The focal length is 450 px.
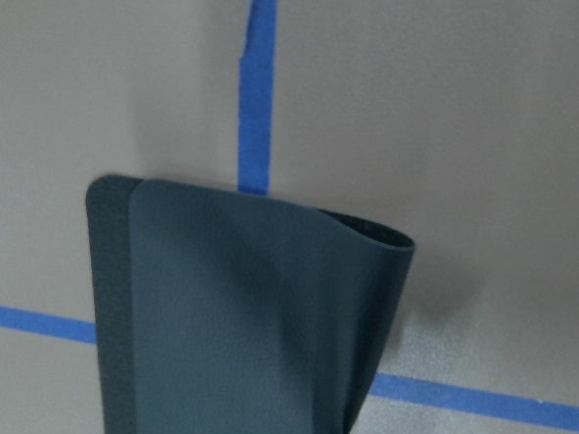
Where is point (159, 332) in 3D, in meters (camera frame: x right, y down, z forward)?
(-0.048, 0.043, 0.168)

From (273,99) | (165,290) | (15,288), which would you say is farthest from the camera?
(15,288)

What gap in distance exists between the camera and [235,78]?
13.4 cm

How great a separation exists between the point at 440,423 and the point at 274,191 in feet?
0.343

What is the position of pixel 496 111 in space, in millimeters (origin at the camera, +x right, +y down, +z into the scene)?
(57, -29, 123)

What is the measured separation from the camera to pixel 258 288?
14.9 cm

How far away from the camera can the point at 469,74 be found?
0.397 ft

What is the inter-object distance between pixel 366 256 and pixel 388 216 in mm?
15

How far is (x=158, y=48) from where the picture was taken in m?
0.136

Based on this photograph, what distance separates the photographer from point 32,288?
0.587ft

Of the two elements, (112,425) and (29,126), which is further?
(112,425)

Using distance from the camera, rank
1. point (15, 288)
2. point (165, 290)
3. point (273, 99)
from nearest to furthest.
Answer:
point (273, 99), point (165, 290), point (15, 288)

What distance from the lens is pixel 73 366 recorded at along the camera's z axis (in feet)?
0.622

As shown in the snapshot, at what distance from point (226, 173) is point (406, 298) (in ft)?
0.234

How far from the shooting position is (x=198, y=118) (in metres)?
0.141

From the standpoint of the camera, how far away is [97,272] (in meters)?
0.167

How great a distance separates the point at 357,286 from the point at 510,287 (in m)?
0.049

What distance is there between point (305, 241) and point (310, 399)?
0.181 feet

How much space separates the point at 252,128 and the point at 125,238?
2.40 inches

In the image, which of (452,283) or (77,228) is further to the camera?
(77,228)

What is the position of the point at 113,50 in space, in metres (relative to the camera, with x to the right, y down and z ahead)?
(-0.054, -0.051, 0.138)

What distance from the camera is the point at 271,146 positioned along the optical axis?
13.9cm
